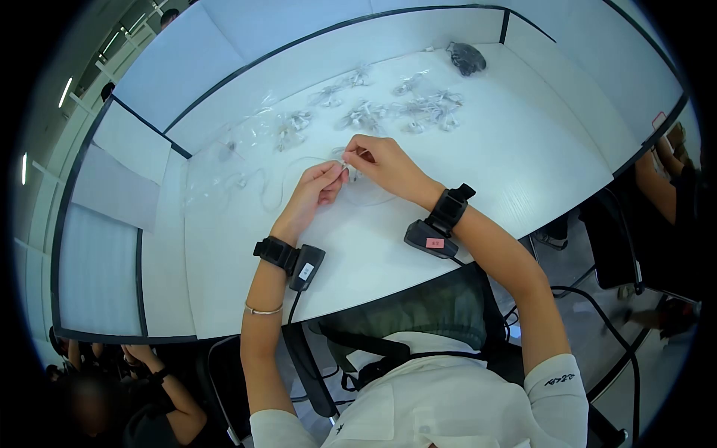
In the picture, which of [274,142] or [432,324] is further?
[274,142]

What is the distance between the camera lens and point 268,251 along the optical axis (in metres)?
0.293

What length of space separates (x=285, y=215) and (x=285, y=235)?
0.091 ft

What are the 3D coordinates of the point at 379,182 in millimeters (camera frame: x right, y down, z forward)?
(22, -51, 292)

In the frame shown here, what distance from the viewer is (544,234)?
0.707 m

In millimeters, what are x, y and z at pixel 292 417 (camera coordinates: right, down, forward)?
(-84, 234, 191)

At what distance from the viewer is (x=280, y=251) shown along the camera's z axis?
296 mm

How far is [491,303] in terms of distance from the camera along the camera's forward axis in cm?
48.3

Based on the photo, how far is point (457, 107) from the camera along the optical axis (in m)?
0.368

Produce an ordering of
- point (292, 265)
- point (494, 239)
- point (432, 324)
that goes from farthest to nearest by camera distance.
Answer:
point (432, 324), point (292, 265), point (494, 239)

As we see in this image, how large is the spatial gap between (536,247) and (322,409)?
0.956 meters

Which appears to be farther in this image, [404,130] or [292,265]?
[404,130]

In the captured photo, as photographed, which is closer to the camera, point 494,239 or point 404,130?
point 494,239

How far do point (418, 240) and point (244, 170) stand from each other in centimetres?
36.6

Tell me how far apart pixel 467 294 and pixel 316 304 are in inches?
11.38

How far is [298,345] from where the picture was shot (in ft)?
1.214

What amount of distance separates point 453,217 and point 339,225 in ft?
0.558

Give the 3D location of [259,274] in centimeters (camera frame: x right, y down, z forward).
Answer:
(-14.7, 7.4, 29.9)

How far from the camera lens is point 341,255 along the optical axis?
0.340 meters

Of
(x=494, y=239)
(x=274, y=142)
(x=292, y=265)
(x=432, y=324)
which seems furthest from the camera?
(x=274, y=142)

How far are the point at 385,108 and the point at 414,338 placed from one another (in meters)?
0.420

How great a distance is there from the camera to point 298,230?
317 millimetres

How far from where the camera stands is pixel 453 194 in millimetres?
269
